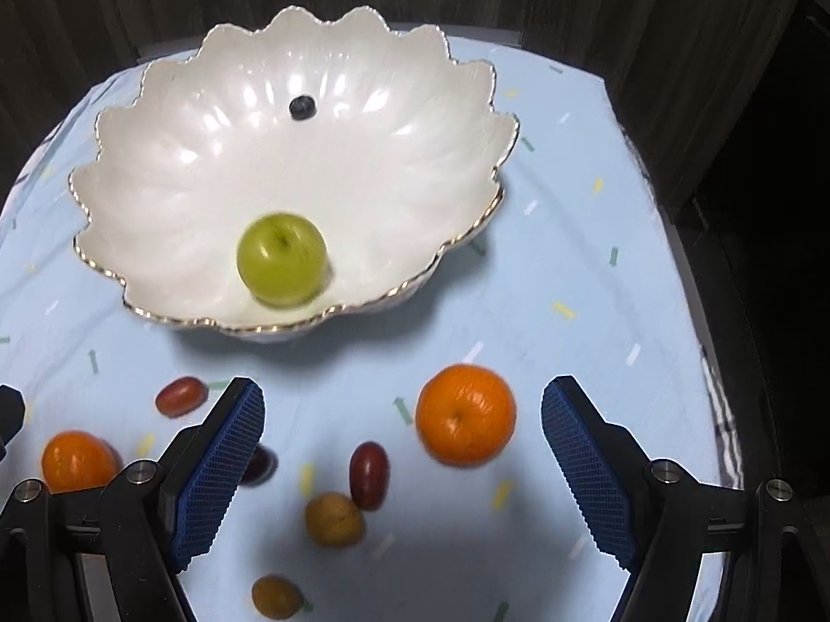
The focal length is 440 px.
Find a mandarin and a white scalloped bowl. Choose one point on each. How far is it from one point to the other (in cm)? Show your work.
Mandarin: pixel (465, 411), depth ≈ 18.4 cm
White scalloped bowl: pixel (401, 152), depth ≈ 31.3 cm
Offset across the image ≈ 14.9 cm
Depth offset = 31.3 - 18.4 = 12.9 cm
Straight-line distance = √(offset across the image² + depth offset²) = √(14.9² + 12.9²) = 19.7 cm
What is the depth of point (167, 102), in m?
0.296
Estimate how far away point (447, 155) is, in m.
0.291
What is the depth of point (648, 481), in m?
0.068
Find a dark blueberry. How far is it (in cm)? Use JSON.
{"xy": [303, 107], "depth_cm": 32.4}
